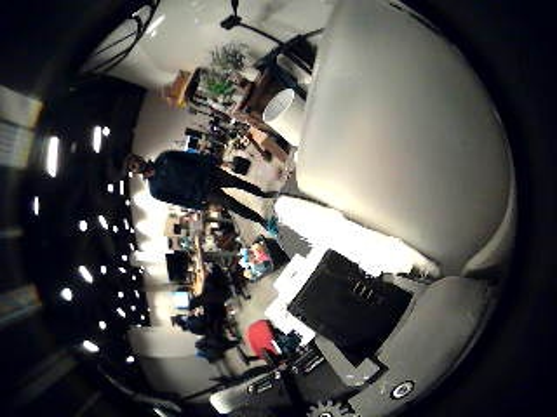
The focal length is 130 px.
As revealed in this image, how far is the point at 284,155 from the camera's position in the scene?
5.512ft

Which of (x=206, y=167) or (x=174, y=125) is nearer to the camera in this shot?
(x=206, y=167)

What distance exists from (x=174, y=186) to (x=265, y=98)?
1101 mm

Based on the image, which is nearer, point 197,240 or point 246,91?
point 246,91

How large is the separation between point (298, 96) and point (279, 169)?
1210 mm

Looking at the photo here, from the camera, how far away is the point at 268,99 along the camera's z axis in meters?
0.876

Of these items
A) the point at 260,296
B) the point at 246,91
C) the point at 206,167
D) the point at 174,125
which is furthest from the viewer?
the point at 174,125

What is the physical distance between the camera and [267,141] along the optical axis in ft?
4.812

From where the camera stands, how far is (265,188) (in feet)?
6.796

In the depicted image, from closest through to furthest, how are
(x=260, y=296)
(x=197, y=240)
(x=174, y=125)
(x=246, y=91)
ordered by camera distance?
(x=246, y=91), (x=197, y=240), (x=260, y=296), (x=174, y=125)

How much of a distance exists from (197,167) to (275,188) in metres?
1.065

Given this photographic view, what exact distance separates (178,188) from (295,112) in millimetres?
1168

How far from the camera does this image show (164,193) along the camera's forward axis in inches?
39.17

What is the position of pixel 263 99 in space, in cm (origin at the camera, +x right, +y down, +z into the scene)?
(-11.2, -82.1, 86.0)

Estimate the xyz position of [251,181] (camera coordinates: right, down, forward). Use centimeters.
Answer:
(-49.1, -43.6, 241.0)

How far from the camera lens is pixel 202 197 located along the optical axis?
119.9cm

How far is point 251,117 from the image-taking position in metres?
0.920

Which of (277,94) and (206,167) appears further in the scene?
(206,167)

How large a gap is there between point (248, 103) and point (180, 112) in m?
5.471

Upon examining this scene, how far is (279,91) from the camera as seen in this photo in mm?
853

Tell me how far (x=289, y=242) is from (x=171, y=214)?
6710 millimetres

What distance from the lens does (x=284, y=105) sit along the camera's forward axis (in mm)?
880

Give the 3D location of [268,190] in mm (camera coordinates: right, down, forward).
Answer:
(-139, -226, 2004)
